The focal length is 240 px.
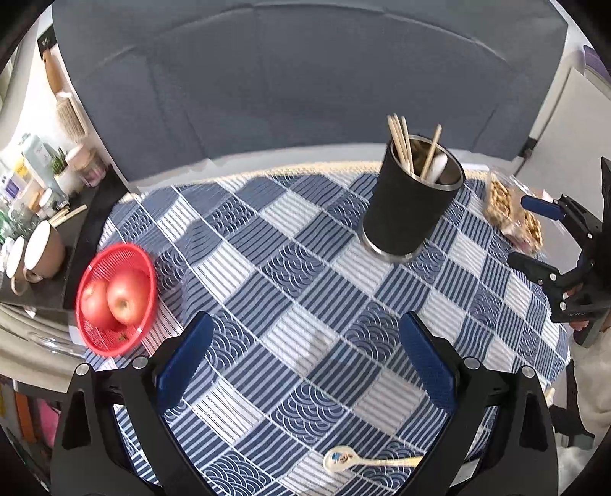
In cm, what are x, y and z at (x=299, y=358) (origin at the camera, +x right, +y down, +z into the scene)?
(-0.7, 14.3, 28.1)

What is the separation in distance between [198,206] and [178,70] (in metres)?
0.263

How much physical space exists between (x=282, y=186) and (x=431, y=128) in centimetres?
38.6

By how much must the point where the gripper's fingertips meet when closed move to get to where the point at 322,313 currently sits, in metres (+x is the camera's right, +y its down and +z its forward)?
(0.024, 0.054, 0.183)

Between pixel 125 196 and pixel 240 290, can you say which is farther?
pixel 125 196

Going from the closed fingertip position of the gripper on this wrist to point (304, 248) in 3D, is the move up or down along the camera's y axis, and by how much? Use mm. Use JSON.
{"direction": "up", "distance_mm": 34}

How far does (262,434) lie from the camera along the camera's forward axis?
226 millimetres

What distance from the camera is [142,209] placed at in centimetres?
39.8

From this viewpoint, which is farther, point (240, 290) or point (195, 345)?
point (240, 290)

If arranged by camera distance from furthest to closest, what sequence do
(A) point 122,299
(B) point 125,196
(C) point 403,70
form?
(B) point 125,196 → (C) point 403,70 → (A) point 122,299

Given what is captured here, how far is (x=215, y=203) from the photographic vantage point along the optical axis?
1.334 ft

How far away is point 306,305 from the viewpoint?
0.318 m

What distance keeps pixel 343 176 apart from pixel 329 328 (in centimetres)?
29.0

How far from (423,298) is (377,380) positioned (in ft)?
0.468

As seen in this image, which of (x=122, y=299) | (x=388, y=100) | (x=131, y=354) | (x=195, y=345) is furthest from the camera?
(x=388, y=100)

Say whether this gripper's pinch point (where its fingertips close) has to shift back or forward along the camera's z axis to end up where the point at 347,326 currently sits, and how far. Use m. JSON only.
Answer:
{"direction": "forward", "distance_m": 0.173}

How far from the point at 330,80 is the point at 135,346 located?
55.3 centimetres

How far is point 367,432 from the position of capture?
0.228 meters

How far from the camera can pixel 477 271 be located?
343 millimetres

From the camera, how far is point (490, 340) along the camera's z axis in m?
0.279

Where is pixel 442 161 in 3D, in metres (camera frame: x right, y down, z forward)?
(0.180, -0.114, 0.257)

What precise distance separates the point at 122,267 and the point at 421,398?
1.608ft

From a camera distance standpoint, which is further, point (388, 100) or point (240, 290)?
point (388, 100)

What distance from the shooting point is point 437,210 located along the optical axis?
9.78 inches

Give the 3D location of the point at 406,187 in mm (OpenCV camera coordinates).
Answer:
(114, -67, 240)

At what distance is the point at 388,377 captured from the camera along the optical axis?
26.6 cm

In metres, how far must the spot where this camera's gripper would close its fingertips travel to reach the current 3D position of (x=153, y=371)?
0.087
